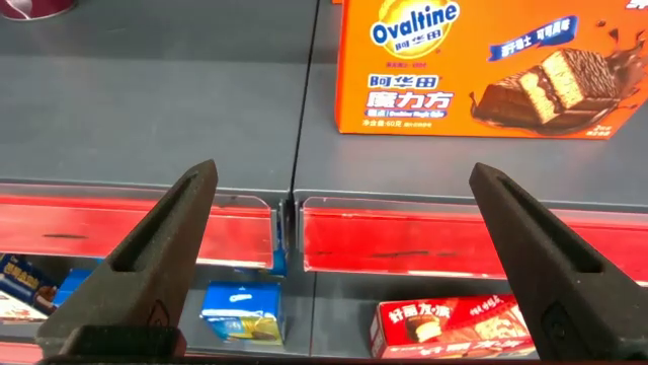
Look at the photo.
How far do you reckon the blue pack at (241,310) is from the surface at (324,192)? [centimeters]
Answer: 29.8 cm.
please estimate depth for the blue pack at (241,310)
[centimeters]
Answer: 41.7 cm.
Camera-to-shelf at (152,101) range? [centimeters]
Answer: 23.8 cm.
